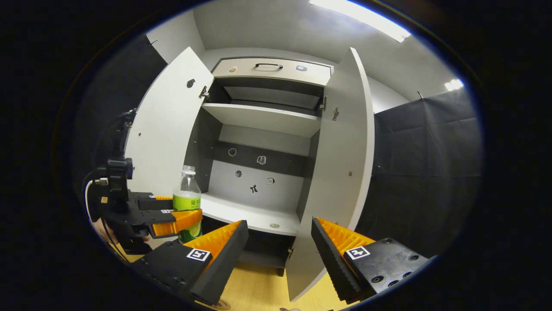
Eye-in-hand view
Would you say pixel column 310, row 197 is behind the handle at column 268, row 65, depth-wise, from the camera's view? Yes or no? No
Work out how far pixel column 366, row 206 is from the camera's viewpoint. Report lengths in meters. ~0.854 m
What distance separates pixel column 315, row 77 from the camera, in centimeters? ~44.6 cm
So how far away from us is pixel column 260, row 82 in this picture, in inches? ~19.2 in
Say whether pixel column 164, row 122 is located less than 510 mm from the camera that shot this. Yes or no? Yes
